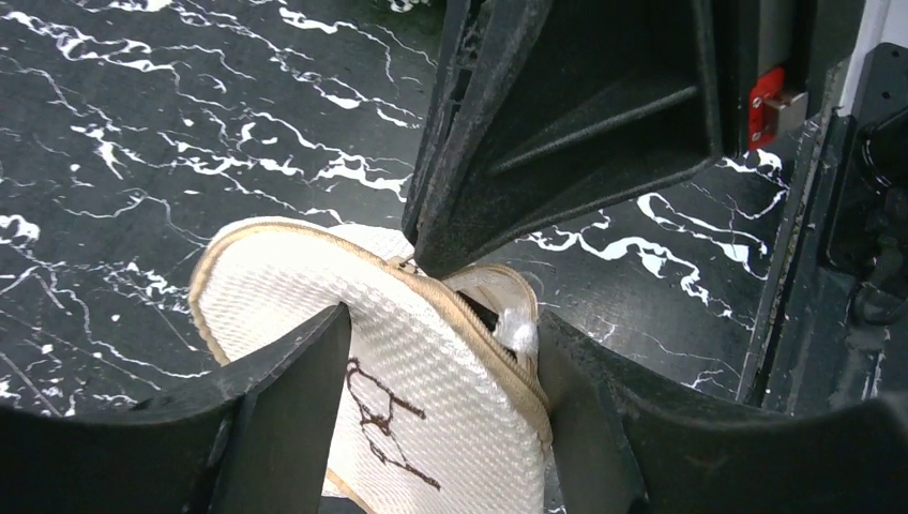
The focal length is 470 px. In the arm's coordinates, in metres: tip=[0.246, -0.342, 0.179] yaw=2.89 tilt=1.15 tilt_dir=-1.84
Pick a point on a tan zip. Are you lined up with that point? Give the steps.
Tan zip: pixel (518, 382)
Where the gripper would land if lowered straight down: (439, 319)
Offset right in the image ≈ 0.021 m
Offset up in the image ≈ -0.020 m
Image right, in the arm's axes = (cos(yaw), sin(yaw)) = (cos(2.89), sin(2.89)) = (-0.969, 0.249)
Image up, in the arm's axes = (-sin(yaw), cos(yaw)) = (-0.249, -0.969)
Move = offset right · image right + offset up · image up = 0.021 · (-0.969, 0.249) + (-0.020) · (-0.249, -0.969) = (-0.015, 0.025) m
Target = tip + move = (0.246, -0.342) + (-0.015, 0.025) = (0.231, -0.317) m
Length of the move = √((-0.015)² + 0.025²) = 0.029 m
Lined up (within 0.02 m)? 0.029 ≥ 0.02, so no
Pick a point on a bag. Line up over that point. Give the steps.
Bag: pixel (474, 447)
Where the gripper would land if lowered straight down: (439, 319)
Offset right in the image ≈ 0.011 m
Offset up in the image ≈ -0.038 m
Image right, in the arm's axes = (cos(yaw), sin(yaw)) = (cos(2.89), sin(2.89)) = (-0.969, 0.249)
Image up, in the arm's axes = (-sin(yaw), cos(yaw)) = (-0.249, -0.969)
Move = offset right · image right + offset up · image up = 0.011 · (-0.969, 0.249) + (-0.038) · (-0.249, -0.969) = (-0.001, 0.040) m
Target = tip + move = (0.246, -0.342) + (-0.001, 0.040) = (0.245, -0.302) m
Length of the move = √((-0.001)² + 0.040²) = 0.040 m
Lined up already (within 0.02 m)? 0.040 ≥ 0.02, so no
